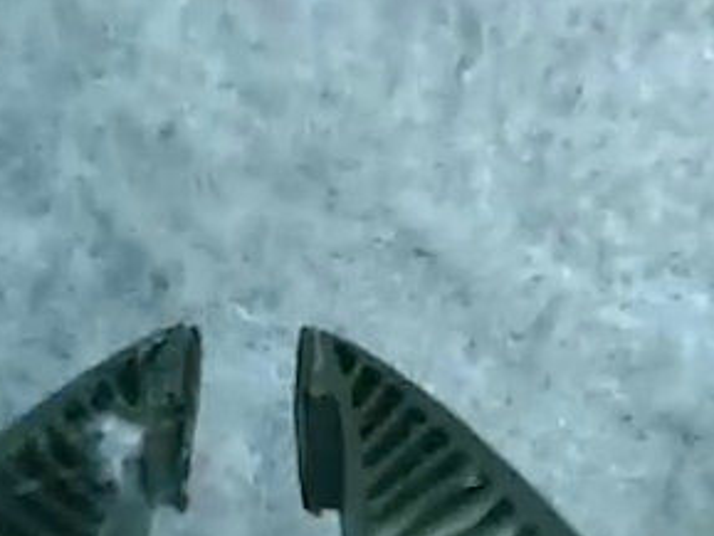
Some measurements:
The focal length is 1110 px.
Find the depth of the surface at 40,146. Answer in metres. About 0.127 m from the camera.
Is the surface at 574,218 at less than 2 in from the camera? No.
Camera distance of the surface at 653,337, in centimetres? Roughly 14.7 cm from the viewpoint.
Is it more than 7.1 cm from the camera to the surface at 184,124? Yes.
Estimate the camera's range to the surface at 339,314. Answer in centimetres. Approximately 13.6 cm.
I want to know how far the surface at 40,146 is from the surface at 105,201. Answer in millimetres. Around 10 mm, point to point.
